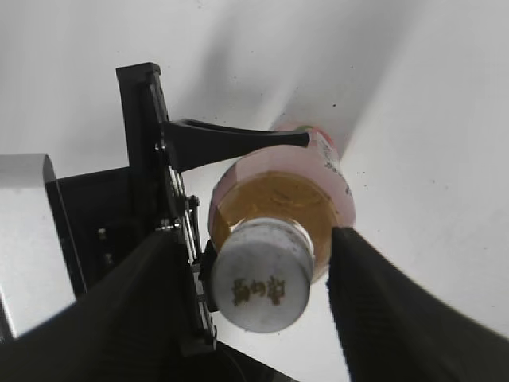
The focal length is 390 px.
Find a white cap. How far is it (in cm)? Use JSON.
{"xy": [262, 270], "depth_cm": 10.1}
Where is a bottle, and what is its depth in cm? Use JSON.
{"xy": [278, 203], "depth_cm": 13.5}
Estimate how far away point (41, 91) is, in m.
0.349
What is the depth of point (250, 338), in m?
0.347
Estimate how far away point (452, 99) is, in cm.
28.8
